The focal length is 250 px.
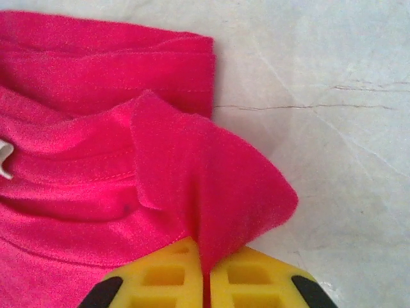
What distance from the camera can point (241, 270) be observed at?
7.1 cm

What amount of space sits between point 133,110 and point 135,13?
49 mm

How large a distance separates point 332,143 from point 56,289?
0.508ft

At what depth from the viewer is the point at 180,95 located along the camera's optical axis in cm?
10.5

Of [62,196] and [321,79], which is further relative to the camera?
[62,196]

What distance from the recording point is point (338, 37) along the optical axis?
0.088m

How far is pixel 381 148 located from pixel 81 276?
0.472ft

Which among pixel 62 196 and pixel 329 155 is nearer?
pixel 329 155

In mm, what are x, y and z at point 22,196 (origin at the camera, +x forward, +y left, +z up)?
(127, 92, -21)

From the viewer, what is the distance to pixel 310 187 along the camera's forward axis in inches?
3.86

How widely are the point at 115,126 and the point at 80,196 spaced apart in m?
0.039

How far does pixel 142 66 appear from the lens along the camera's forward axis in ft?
0.348

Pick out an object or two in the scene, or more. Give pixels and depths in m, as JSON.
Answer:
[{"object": "shirt", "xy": [211, 192], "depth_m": 0.087}]

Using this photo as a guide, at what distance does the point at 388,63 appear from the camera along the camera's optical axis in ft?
0.276

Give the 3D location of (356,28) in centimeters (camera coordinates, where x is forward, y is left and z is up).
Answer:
(8.6, -5.3, 4.3)

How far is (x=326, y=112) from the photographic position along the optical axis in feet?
0.304

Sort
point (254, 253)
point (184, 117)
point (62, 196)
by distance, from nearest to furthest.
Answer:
1. point (254, 253)
2. point (184, 117)
3. point (62, 196)

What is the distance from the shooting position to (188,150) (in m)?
0.094
